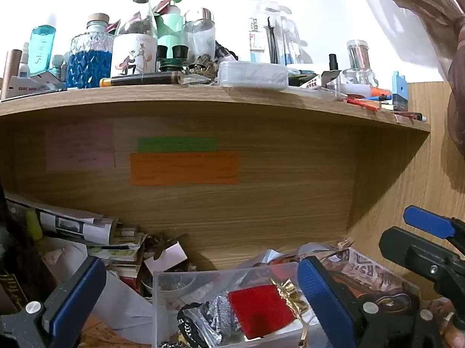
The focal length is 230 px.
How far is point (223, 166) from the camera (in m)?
0.437
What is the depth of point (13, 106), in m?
0.164
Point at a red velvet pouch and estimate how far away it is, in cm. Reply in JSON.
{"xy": [258, 311], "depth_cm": 26.4}
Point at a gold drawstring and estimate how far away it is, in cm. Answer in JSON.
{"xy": [288, 290], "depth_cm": 27.6}
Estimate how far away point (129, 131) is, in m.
0.393
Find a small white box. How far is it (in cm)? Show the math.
Position in the image: (168, 256)
Edges: (148, 270), (183, 250)
Apparent size = √((183 − 148)² + (270 − 250)²) = 40 px
Actual size ≈ 7.1 cm
Depth = focal length × actual size / apparent size = 230 × 7.1 / 40 = 40.8 cm
